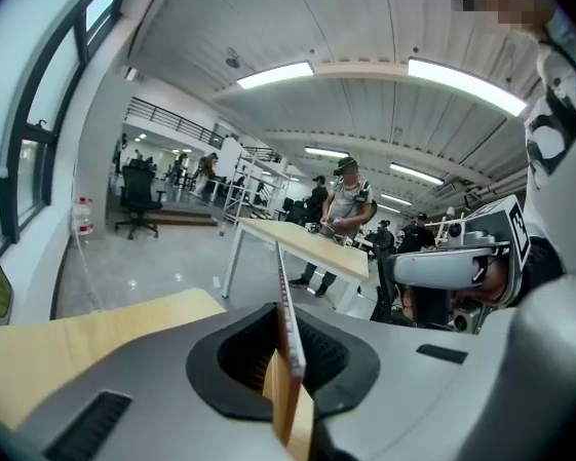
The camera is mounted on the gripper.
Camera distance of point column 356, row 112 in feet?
7.1

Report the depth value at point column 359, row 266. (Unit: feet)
3.0

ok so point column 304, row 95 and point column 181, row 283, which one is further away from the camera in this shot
point column 304, row 95

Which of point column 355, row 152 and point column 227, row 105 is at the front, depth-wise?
point column 227, row 105

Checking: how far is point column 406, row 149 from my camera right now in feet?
8.3

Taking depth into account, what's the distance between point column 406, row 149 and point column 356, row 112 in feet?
4.3

